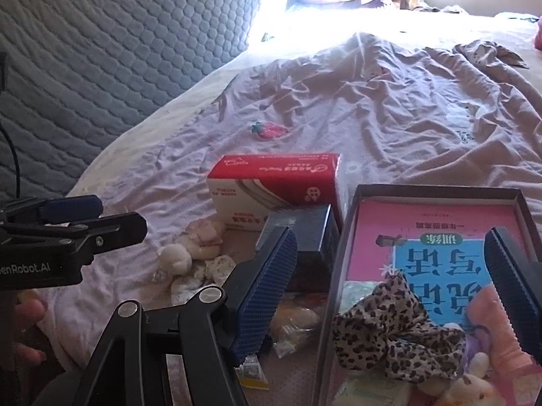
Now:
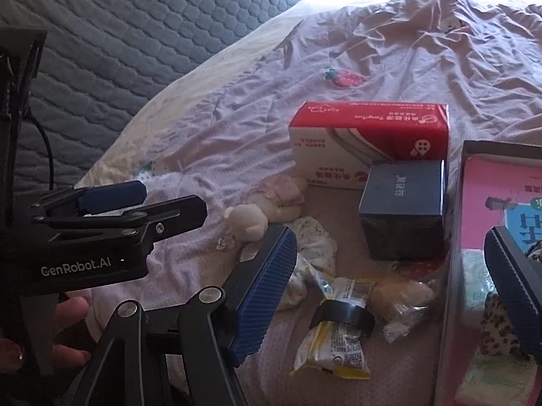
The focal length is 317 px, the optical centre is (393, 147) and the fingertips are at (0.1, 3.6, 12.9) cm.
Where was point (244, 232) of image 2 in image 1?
[172, 267]
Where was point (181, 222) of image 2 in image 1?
[119, 237]
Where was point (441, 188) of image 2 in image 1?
[322, 229]
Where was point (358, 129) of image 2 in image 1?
[260, 179]
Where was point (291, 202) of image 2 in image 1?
[210, 243]
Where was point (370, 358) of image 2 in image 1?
[267, 370]
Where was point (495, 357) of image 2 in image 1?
[362, 372]
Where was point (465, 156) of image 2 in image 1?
[359, 199]
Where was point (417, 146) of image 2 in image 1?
[309, 192]
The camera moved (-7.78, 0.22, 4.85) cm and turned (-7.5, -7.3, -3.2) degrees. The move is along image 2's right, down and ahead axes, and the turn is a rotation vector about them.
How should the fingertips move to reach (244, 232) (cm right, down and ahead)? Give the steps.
Same point in image 1: (172, 267)
Lens distortion: too large to triangulate
Estimated depth ≈ 27.7 cm
Right of the camera ≈ -14.5 cm
Down from the camera ≈ 8.4 cm
Offset = (right, down, depth) - fingertips = (-14.5, 8.4, 27.7) - (0.1, 3.6, 12.9) = (-14.6, 4.8, 14.8) cm
Between the fingers? no
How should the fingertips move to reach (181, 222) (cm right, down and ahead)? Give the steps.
Same point in image 1: (119, 237)
Lens distortion: too large to triangulate
Estimated depth ≈ 13.4 cm
Right of the camera ≈ -11.0 cm
Down from the camera ≈ 3.9 cm
Offset = (right, down, depth) - fingertips = (-11.0, 3.9, 13.4) - (0.1, 3.6, 12.9) = (-11.1, 0.3, 0.5) cm
Between the fingers? no
